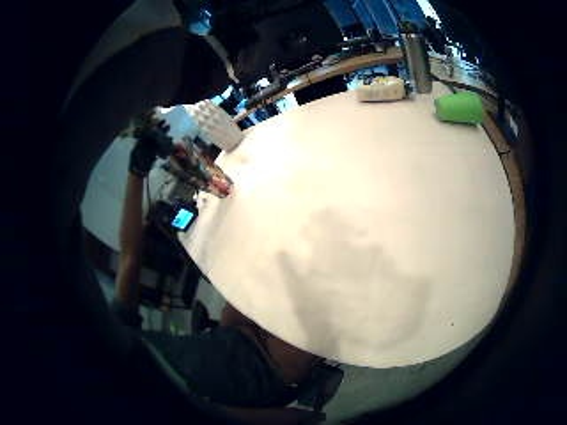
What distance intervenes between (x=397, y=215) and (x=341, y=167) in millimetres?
147

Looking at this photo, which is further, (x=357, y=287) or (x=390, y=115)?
(x=390, y=115)

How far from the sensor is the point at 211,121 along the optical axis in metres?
0.624

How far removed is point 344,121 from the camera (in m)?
0.353

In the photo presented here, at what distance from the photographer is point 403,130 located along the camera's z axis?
23.3cm

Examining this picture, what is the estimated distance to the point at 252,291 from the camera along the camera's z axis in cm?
22.5

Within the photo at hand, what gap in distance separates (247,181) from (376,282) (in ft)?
1.407

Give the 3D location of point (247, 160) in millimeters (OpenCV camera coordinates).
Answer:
(-161, -138, 545)

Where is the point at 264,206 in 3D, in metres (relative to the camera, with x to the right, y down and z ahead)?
(-0.053, 0.031, 0.335)

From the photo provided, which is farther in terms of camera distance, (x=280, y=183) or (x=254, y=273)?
(x=280, y=183)

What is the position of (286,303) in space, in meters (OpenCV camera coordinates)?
(0.000, 0.181, 0.185)

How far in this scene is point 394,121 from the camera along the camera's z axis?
0.258 m

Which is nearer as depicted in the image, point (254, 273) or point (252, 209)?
point (254, 273)

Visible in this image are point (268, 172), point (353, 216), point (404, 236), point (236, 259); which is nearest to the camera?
point (404, 236)

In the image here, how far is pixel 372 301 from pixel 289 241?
16.9 cm

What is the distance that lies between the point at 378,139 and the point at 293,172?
8.70 inches

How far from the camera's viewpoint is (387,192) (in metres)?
0.198

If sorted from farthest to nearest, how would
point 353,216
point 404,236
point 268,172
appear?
1. point 268,172
2. point 353,216
3. point 404,236

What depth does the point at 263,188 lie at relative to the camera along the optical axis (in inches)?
14.89

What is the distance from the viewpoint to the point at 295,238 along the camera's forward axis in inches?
9.61

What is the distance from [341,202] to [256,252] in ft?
0.649

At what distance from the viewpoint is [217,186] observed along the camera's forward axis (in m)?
0.449

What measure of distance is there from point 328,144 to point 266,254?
0.986ft
